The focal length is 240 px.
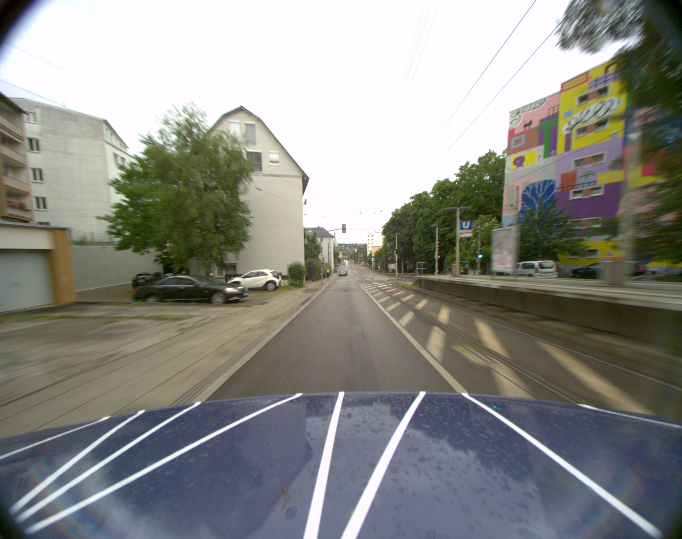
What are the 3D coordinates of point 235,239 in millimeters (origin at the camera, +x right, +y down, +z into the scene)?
(-8105, -2440, 18150)

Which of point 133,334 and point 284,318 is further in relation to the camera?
point 284,318

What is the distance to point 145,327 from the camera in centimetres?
680

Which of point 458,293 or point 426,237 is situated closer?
point 458,293

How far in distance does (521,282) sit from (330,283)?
797 inches

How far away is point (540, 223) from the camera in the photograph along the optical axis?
20657mm

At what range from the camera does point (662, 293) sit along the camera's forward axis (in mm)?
3624

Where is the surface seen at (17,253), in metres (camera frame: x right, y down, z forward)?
(-12.14, -0.68, 8.95)

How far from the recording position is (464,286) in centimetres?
1068

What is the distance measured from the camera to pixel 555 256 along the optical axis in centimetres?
2328

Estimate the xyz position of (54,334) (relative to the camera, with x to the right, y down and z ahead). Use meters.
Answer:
(-7.33, 1.58, 6.11)

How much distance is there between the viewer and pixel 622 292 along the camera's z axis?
396 cm

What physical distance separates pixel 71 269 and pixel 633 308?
711 inches

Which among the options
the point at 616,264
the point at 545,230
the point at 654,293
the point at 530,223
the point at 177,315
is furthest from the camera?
the point at 530,223

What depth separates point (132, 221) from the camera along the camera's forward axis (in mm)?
15953

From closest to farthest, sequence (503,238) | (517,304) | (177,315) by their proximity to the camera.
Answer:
(517,304), (177,315), (503,238)

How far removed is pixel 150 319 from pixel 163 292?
12.3 feet

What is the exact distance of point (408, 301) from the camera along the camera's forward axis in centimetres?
946

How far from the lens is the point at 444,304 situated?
330 inches

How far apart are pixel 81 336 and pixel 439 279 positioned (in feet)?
47.0

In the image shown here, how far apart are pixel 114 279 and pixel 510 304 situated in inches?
1312

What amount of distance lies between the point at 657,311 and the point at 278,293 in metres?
15.7

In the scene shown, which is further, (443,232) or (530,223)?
(443,232)
